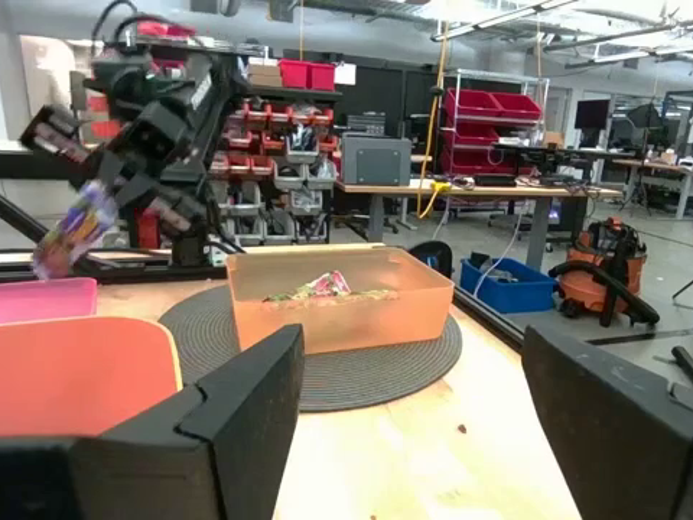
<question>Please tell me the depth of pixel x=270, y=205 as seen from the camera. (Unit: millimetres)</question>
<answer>2492 mm</answer>
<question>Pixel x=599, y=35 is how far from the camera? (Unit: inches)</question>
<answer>196.5 in</answer>
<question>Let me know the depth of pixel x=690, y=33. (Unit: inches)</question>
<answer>192.8 in</answer>
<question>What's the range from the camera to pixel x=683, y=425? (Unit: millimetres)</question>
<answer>59 mm</answer>
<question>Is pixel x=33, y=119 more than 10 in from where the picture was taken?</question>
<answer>Yes</answer>
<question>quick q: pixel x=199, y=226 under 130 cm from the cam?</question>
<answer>Yes</answer>
